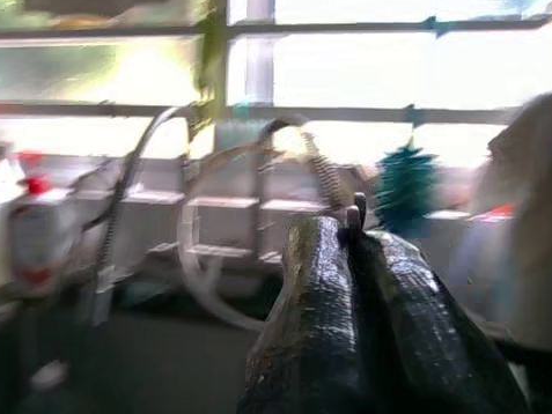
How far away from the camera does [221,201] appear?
59.0cm

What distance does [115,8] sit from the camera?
0.663 meters

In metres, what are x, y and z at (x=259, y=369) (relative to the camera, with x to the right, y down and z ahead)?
(-0.002, 0.021, 0.058)

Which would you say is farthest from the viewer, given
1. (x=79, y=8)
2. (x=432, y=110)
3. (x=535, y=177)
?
(x=79, y=8)

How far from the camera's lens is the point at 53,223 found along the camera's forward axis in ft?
1.997

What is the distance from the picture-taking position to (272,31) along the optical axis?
24.55 inches

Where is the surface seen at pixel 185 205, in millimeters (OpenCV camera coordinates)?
(-109, -2, 567)

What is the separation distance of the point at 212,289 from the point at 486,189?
1.109 ft

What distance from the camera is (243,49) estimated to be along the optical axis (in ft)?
2.043

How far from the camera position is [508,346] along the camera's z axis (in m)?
0.447

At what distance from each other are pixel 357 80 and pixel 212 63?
19.4 cm

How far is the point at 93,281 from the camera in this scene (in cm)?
42.6

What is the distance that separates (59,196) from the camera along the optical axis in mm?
627

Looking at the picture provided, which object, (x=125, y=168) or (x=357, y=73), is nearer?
(x=125, y=168)

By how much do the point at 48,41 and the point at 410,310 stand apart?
2.553ft

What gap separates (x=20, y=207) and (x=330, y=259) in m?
0.628

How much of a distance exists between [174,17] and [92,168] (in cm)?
23.5

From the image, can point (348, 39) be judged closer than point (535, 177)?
No

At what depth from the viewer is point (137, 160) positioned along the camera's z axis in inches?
17.71

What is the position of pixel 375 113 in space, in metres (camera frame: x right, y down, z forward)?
(0.130, -0.121, 0.604)

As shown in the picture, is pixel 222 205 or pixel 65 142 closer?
pixel 222 205

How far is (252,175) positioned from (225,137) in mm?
78

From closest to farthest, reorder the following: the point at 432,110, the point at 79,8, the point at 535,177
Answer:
the point at 535,177, the point at 432,110, the point at 79,8
